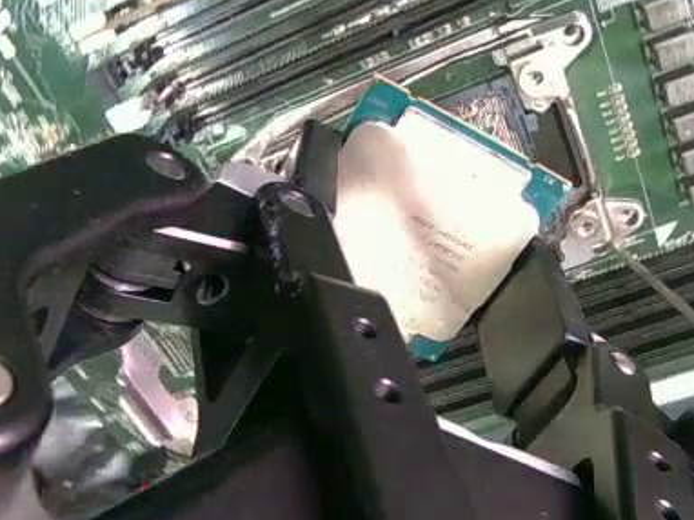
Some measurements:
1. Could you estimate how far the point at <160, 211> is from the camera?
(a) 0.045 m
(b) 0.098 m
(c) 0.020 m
(b)
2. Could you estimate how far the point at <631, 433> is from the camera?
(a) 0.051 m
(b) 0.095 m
(b)
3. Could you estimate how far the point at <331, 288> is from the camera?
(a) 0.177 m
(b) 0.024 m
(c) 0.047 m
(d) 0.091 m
(d)
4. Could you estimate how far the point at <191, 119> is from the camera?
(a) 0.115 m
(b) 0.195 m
(b)
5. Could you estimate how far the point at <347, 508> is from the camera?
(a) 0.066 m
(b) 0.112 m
(a)
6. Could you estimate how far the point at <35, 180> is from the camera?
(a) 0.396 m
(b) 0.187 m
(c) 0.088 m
(c)
